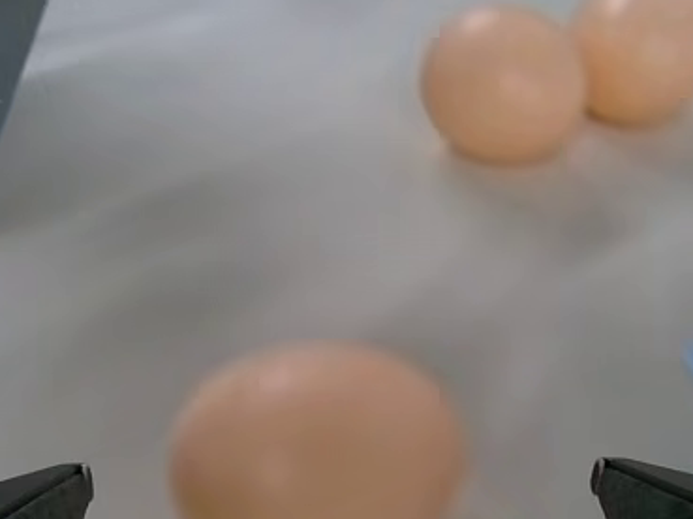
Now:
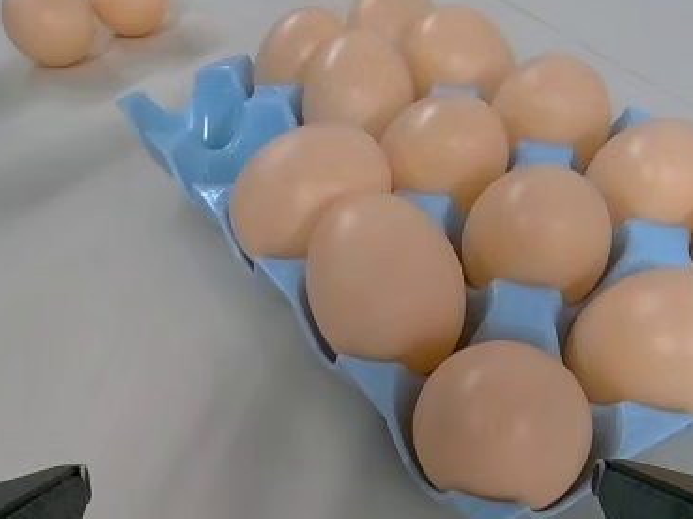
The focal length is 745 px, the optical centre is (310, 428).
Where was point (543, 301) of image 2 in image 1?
out of view
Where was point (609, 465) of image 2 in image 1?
on the gripper
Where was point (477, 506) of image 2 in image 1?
out of view
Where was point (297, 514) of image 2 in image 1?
out of view
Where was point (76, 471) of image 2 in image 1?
on the gripper
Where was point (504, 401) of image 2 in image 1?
out of view
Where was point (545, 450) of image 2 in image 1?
out of view
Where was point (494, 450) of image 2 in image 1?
out of view
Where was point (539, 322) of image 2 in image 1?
out of view
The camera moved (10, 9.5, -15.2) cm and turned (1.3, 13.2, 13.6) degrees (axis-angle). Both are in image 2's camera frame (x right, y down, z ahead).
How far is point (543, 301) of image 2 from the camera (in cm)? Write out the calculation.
Match in image 1: out of view, so can't triangulate
Depth by eye: about 19.3 cm
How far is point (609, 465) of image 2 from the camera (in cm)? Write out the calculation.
Match in image 1: it moves with the camera, so can't triangulate
Depth by eye: about 10.5 cm
